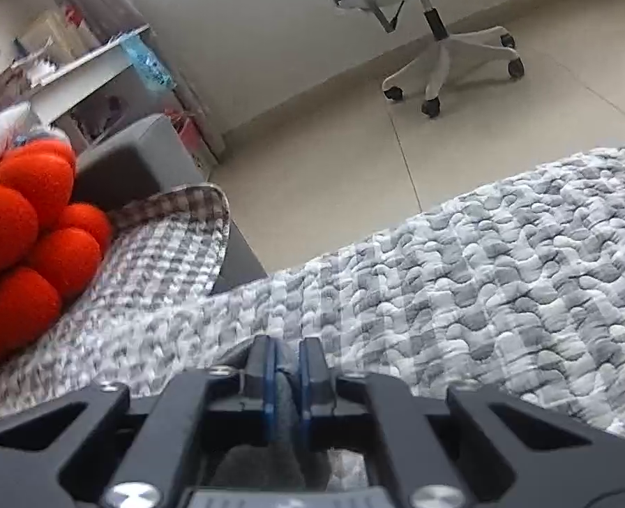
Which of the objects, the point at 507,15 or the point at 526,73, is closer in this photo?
the point at 526,73

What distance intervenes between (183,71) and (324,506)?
2421mm

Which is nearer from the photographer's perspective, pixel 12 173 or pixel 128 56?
pixel 12 173

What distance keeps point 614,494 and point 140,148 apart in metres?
0.915

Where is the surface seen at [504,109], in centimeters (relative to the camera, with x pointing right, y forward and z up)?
(58.1, 144.4, 42.4)

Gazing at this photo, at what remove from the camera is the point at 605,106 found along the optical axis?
3.896 ft

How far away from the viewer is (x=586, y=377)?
247mm

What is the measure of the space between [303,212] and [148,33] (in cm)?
119.0

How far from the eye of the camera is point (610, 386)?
0.774 ft

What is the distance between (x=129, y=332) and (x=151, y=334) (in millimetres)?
40

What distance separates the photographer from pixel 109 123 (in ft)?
6.516

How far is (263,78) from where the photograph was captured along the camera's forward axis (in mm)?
2273

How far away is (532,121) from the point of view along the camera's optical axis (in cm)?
131.3

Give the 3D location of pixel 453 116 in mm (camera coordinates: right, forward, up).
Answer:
(451, 1567, 431)

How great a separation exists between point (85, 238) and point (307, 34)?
1715mm

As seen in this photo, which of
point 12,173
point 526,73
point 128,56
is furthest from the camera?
point 128,56

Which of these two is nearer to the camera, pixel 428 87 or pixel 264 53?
pixel 428 87

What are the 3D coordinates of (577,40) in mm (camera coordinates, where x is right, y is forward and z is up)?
(957, 1569, 741)

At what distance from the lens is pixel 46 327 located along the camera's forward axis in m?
0.702

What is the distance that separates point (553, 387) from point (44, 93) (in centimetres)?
149.2

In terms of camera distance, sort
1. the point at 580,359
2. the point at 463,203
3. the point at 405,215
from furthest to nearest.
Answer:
the point at 405,215, the point at 463,203, the point at 580,359

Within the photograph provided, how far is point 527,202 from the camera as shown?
394mm

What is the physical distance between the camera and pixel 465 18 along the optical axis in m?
2.075
